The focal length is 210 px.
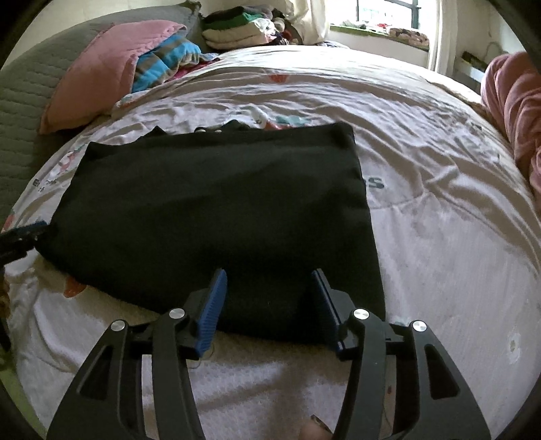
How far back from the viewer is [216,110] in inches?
13.45

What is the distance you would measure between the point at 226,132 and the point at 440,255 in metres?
0.27

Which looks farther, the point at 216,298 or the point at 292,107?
the point at 292,107

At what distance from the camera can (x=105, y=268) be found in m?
0.13

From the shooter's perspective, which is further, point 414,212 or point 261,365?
point 414,212

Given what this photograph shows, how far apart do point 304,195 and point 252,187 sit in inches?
1.65

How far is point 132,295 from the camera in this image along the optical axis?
0.398 feet

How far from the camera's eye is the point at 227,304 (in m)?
0.11

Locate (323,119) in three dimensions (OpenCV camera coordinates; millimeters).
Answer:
(81, -152, 273)

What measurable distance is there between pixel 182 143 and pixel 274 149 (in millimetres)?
127

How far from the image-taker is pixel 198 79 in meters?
0.45

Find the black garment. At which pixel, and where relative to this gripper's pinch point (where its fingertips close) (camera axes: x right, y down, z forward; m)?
(216, 210), offset (-0.040, -0.045, 0.023)

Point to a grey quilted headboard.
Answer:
(30, 88)

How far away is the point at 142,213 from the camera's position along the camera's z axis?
15.9 centimetres

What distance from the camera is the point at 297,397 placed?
0.09 m

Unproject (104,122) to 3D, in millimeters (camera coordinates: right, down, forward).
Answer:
(-523, -319, 445)

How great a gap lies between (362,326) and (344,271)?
5.5 cm

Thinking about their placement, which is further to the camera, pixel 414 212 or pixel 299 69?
pixel 299 69

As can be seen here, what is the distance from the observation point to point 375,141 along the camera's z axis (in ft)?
0.74
